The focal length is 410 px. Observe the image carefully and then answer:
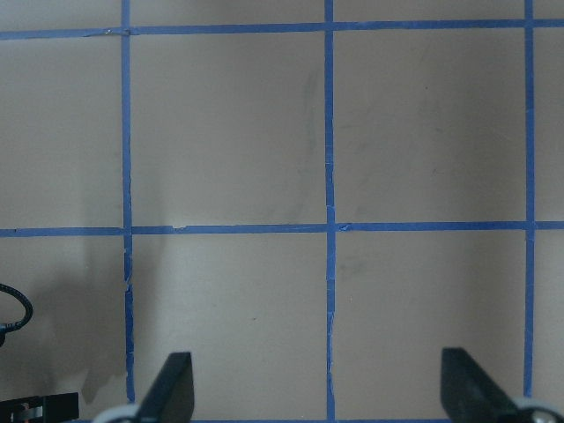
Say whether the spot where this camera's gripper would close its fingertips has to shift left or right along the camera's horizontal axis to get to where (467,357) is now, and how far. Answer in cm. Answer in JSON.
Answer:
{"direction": "right", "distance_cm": 5.0}

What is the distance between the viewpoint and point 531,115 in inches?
18.76

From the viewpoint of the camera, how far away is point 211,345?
0.491m

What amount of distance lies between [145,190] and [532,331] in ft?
1.606

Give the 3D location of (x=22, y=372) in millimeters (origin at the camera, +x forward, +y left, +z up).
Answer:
(494, 317, -193)

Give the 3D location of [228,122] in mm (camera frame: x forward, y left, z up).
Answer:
(483, 64, 106)

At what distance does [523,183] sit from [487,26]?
7.38 inches

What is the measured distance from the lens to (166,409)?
115 mm

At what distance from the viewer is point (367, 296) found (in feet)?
1.598

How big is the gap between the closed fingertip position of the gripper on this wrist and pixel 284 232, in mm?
328

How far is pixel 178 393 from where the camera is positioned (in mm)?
127

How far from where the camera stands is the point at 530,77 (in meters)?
0.475

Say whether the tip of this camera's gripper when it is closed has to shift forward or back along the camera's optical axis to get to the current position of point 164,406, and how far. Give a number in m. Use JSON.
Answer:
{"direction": "back", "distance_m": 0.048}

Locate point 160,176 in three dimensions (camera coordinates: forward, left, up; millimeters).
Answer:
(486, 145, 43)

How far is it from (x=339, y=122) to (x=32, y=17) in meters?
0.386

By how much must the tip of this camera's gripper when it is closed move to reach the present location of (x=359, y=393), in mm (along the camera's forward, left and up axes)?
(330, -80, -159)

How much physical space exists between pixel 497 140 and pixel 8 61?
0.586 m

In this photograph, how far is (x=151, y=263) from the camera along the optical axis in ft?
1.604

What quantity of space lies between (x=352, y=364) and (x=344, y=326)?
4.7 centimetres

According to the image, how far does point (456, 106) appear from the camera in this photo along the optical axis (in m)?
0.478

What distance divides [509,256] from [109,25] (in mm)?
545

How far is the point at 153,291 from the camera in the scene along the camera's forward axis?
1.607ft
